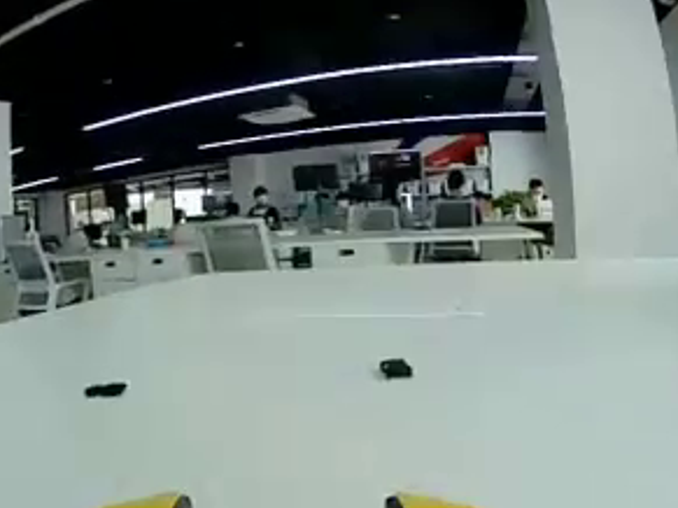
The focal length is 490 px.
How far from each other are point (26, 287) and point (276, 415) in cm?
351.9

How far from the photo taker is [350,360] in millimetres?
421

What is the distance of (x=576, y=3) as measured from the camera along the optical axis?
2721 mm

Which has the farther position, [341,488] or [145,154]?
[145,154]

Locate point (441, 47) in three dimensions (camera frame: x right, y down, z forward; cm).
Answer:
(102.3, -201.5, 444.4)

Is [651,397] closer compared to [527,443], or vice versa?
[527,443]

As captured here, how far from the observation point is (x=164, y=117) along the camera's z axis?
488.6 cm

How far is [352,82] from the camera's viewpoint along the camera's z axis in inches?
190.85

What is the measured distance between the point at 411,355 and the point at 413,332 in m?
0.09

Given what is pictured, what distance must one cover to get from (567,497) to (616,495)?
23mm

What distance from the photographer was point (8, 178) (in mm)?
4307

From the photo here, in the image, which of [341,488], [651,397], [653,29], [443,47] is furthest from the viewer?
[443,47]

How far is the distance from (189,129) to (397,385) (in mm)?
5037

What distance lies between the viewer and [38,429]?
263 millimetres

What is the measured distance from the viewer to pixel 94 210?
5.08 m

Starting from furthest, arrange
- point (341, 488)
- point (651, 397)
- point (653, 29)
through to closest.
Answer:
point (653, 29) > point (651, 397) > point (341, 488)

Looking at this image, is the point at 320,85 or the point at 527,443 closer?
the point at 527,443

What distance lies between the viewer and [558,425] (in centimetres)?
25.2

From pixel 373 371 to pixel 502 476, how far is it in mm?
187

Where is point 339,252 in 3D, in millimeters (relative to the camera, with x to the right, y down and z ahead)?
(0, -7, 2689)

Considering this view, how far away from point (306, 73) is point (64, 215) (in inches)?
126.06

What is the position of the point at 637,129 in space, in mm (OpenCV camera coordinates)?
(1969, -843, 2738)

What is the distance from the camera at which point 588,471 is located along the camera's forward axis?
19.4cm
